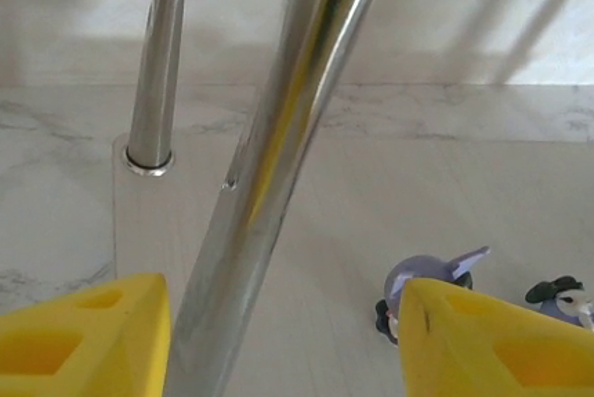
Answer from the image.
Q1. Would a gripper starting at the right edge of the image have less or more risk of hitting the purple-and-white figurine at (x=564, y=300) than one at the left edge?
A1. More

Q2. To get the purple-and-white figurine more centred, should the arm rotate the camera a bit right?
A2. Yes

